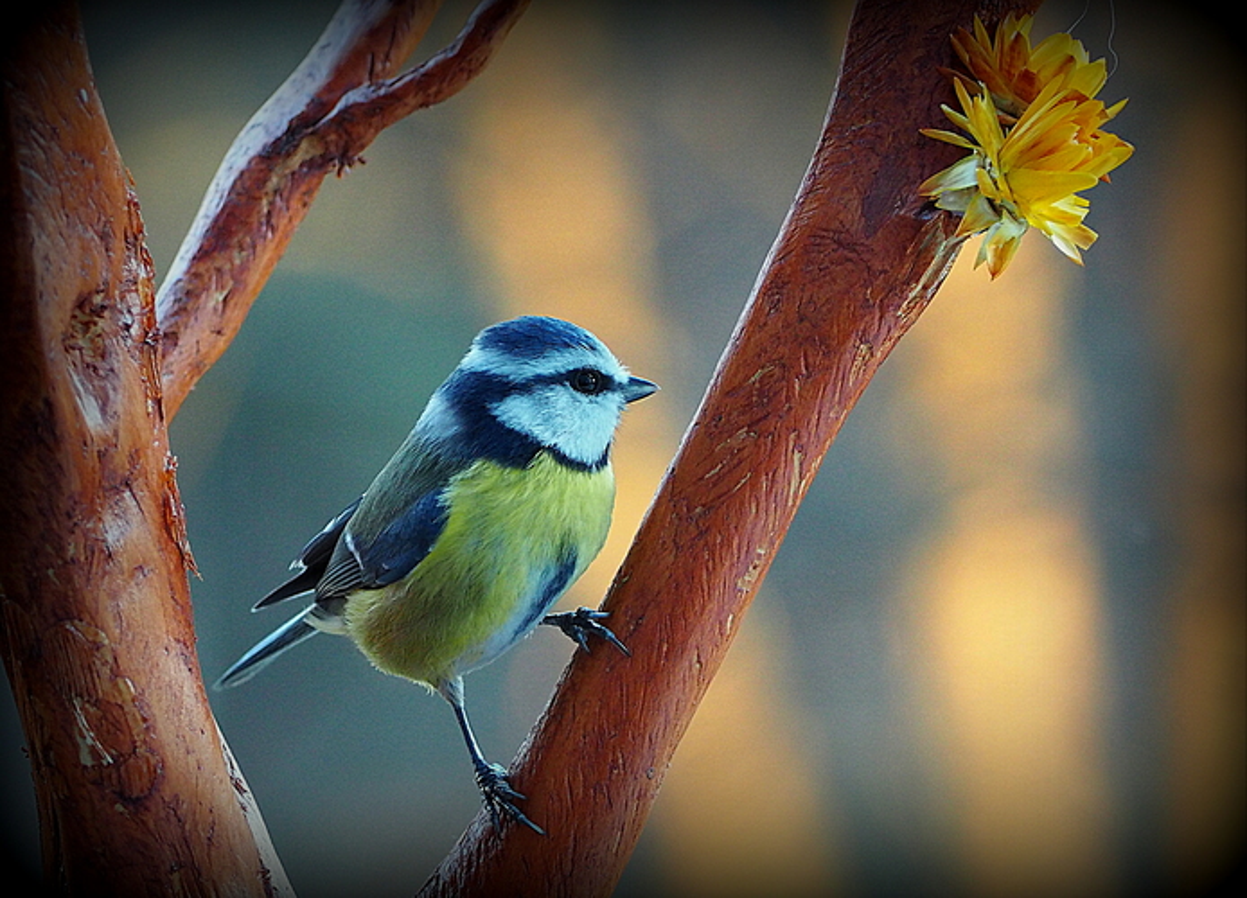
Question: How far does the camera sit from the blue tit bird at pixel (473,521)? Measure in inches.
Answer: The blue tit bird at pixel (473,521) sits 10.9 in from the camera.

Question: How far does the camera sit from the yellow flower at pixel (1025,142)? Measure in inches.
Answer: The yellow flower at pixel (1025,142) sits 10.0 in from the camera.

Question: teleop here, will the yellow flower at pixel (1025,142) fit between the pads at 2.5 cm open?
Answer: No.

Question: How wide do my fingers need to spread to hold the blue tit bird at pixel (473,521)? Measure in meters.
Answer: For the blue tit bird at pixel (473,521), the width is 0.055 m.

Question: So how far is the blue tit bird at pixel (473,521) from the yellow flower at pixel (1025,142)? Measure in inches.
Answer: The straight-line distance between the blue tit bird at pixel (473,521) and the yellow flower at pixel (1025,142) is 4.5 in.

